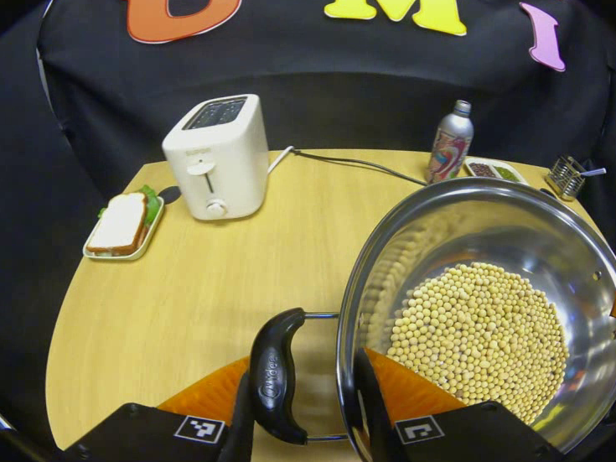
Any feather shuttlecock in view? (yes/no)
no
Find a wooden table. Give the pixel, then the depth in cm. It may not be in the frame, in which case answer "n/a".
<187, 306>, 30.8 cm
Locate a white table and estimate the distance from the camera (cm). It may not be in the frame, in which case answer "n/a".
n/a
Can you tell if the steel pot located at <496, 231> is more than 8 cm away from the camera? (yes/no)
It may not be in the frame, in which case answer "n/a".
yes
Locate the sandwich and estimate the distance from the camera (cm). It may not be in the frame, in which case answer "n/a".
<123, 225>, 36.3 cm
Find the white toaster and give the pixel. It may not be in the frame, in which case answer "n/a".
<215, 154>
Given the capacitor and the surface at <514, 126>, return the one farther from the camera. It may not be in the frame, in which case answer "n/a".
n/a
